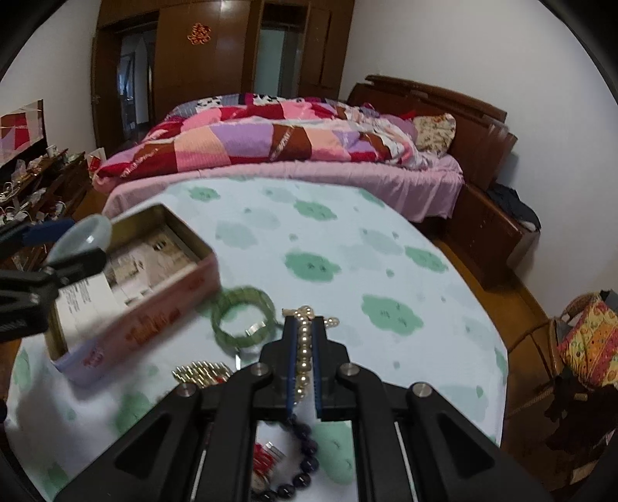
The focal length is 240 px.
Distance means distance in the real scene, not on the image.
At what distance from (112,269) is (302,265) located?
9.56 inches

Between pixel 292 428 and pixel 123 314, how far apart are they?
0.16m

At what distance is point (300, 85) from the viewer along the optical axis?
2573 millimetres

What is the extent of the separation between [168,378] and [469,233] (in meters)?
1.60

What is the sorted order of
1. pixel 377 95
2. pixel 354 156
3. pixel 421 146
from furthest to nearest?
1. pixel 377 95
2. pixel 421 146
3. pixel 354 156

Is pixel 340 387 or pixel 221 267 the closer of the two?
pixel 340 387

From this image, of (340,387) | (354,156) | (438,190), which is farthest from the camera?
(438,190)

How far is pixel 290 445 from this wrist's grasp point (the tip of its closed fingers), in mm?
99

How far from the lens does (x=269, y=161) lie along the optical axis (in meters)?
0.88

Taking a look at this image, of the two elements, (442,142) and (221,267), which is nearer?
(221,267)

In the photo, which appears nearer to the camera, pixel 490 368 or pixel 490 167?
pixel 490 368

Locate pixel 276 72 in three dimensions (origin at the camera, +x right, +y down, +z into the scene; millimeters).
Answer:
(-412, -3133, 2928)

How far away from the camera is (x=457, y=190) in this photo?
121.4 centimetres

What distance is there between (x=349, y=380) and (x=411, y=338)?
0.591 feet

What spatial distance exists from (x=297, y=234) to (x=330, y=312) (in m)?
0.13

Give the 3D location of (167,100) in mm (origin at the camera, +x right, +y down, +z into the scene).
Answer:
(-1750, -2125, 2172)

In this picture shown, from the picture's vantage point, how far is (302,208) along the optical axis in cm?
36.2

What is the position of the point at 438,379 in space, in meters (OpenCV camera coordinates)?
(0.130, 0.110, 0.178)

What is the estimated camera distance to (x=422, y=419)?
0.156 ft

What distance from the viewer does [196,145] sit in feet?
2.49

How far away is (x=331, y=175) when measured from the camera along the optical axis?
0.94 m

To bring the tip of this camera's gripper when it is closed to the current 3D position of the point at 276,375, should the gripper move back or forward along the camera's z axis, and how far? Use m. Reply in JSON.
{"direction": "back", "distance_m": 0.055}

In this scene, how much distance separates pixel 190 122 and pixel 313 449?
1258mm

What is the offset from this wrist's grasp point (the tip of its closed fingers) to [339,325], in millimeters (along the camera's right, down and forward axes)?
(36, 24, 95)

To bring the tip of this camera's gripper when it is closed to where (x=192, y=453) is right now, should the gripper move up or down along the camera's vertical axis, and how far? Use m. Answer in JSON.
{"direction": "down", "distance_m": 0.018}

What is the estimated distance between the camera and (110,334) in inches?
5.47

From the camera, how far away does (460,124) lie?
3.871ft
